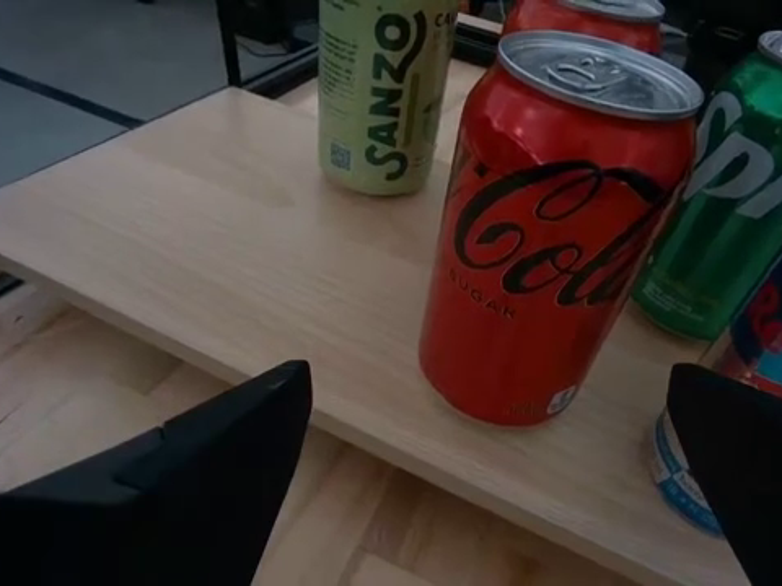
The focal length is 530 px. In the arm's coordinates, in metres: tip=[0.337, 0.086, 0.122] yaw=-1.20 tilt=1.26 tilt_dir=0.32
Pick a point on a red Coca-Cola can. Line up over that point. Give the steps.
Red Coca-Cola can: at (551, 228)
Going straight down, the gripper lands at: (437, 568)
Error right in the image ~ 0.013 m
Error up in the image ~ 0.042 m
Image right, in the arm's axes = (cos(yaw), sin(yaw)) = (cos(-1.20), sin(-1.20)) = (0.362, -0.932)
Image up, in the arm's axes = (-sin(yaw), cos(yaw)) = (0.932, 0.362)
Move = error right * image right + error up * image up = 0.013 * (0.362, -0.932) + 0.042 * (0.932, 0.362) = (0.044, 0.003) m
Target = tip + move = (0.337, 0.086) + (0.044, 0.003) = (0.381, 0.089) m
Distance to move = sqrt(0.044**2 + 0.003**2) = 0.044 m
Lined up before the move (within 0.02 m)? 0.044 >= 0.02, so no
